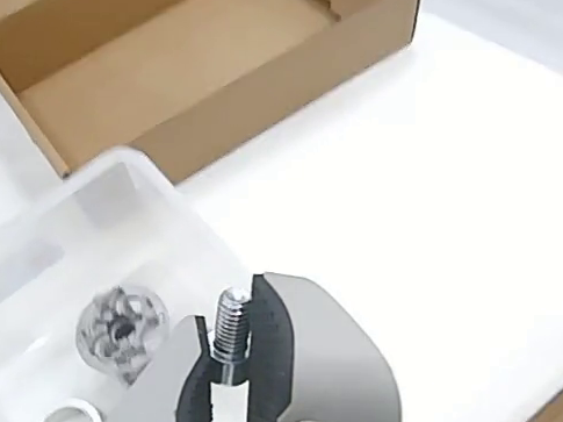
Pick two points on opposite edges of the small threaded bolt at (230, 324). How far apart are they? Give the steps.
Physical span ~ 2.0 cm
Edges: (229, 385), (231, 289)
Span in the image = sqrt((231 - 229)**2 + (385 - 289)**2) = 96 px
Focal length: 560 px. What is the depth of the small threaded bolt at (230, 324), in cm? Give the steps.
Distance = focal length * physical span / span in the image = 560 * 2.0 / 96 = 11.7 cm
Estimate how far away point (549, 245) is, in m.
0.362
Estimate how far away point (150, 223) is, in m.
0.393
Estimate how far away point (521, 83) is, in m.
0.436
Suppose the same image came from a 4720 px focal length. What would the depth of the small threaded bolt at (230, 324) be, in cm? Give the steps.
Distance = focal length * physical span / span in the image = 4720 * 2.0 / 96 = 98.3 cm
